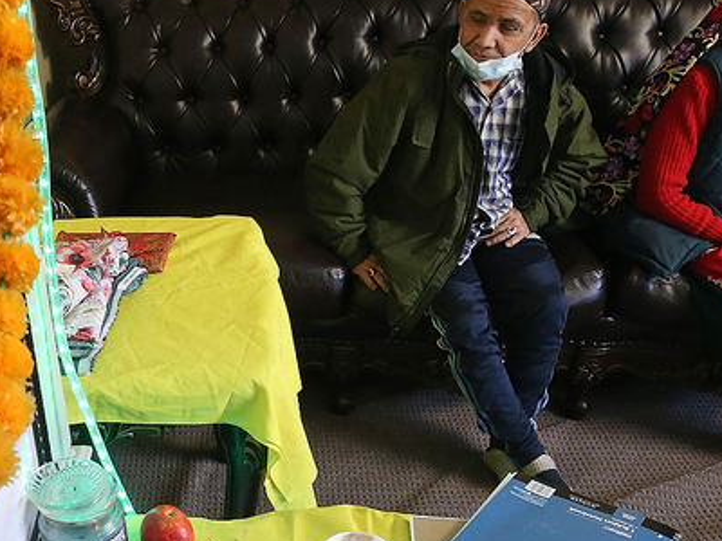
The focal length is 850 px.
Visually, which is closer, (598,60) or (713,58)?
(713,58)

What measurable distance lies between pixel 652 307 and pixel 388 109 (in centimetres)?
86

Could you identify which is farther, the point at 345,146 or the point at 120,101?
the point at 120,101

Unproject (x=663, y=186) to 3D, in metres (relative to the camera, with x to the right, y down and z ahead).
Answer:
(0.72, -0.19, 2.35)

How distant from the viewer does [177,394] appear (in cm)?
122

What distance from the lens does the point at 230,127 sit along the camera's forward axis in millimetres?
2770

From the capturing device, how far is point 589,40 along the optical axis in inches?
111

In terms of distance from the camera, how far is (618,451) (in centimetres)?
239

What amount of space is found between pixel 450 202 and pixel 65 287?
3.77 ft

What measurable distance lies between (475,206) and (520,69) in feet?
1.11

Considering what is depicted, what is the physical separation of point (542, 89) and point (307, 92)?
784 millimetres

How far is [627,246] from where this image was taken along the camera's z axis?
238 cm

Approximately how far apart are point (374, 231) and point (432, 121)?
0.96 ft

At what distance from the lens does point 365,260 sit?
7.37 ft

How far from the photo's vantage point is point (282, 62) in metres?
2.76

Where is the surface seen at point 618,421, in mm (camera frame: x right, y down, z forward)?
(700, 435, 2514)

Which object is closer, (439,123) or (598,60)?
(439,123)

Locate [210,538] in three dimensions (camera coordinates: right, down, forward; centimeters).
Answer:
(-17, 31, 94)

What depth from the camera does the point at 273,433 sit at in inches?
49.2

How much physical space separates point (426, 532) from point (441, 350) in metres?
1.35

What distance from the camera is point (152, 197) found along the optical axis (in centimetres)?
254
